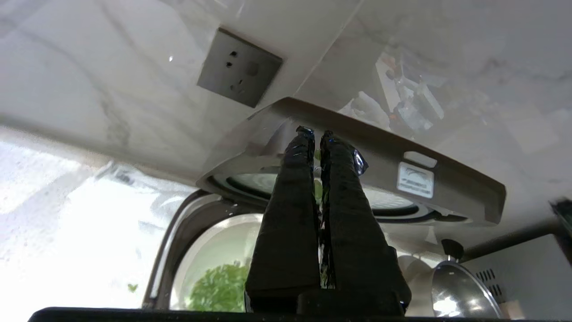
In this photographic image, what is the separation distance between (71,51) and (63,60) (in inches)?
0.96

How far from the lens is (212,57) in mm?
365

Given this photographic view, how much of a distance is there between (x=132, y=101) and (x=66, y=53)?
94 millimetres

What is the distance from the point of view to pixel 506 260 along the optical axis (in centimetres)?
70.8

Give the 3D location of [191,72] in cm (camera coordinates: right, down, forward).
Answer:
(-12.4, -12.1, 38.5)

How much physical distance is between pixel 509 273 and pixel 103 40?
36.79 inches

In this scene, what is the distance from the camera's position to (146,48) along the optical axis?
1.193 ft

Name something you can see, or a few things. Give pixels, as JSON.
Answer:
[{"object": "socket", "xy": [239, 66]}]

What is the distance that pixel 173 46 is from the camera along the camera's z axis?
0.359 m

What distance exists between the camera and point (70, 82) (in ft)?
1.368

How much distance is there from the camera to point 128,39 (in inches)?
13.96

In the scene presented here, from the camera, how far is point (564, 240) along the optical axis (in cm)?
62.9

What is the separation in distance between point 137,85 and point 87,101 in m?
0.099

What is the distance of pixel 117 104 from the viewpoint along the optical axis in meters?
0.439

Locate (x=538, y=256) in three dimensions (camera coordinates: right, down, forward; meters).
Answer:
(0.575, 0.211, 0.649)
